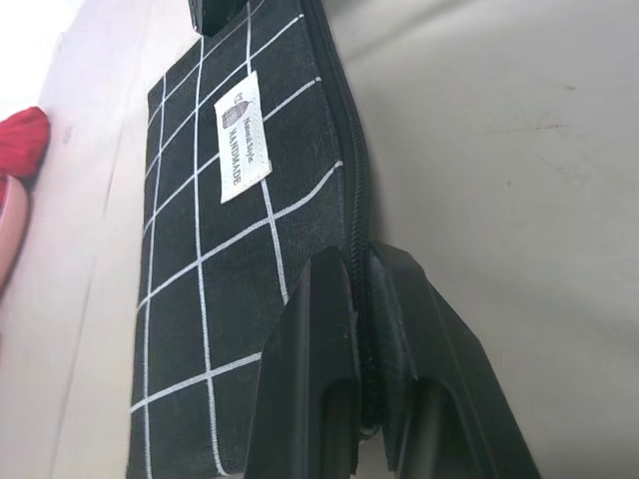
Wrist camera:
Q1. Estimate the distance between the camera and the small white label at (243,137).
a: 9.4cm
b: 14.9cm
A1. b

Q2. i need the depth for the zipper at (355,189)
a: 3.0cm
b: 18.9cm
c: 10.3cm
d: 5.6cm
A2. c

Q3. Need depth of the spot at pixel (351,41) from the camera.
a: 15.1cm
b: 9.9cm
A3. a

